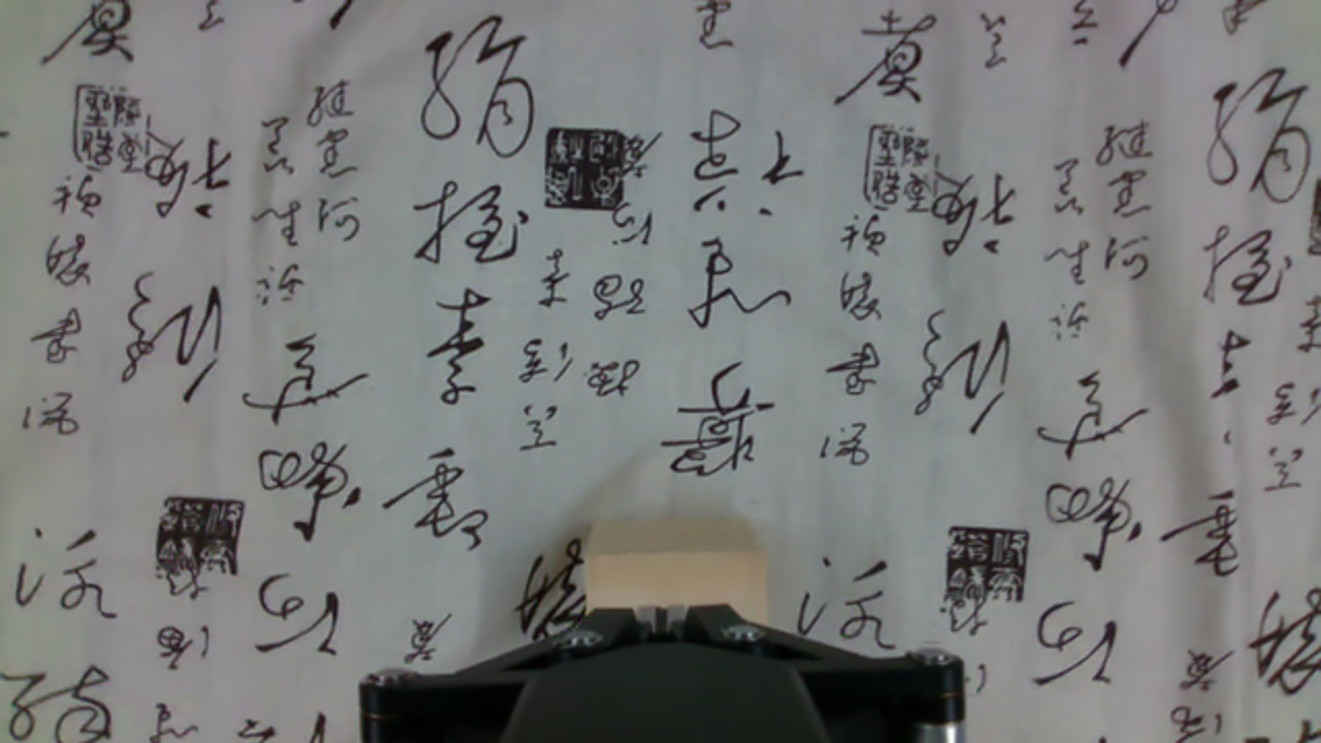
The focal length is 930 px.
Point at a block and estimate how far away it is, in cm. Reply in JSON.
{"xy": [663, 564], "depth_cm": 30.7}
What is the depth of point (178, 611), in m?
0.361
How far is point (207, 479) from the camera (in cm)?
35.8
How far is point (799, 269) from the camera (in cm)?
35.6
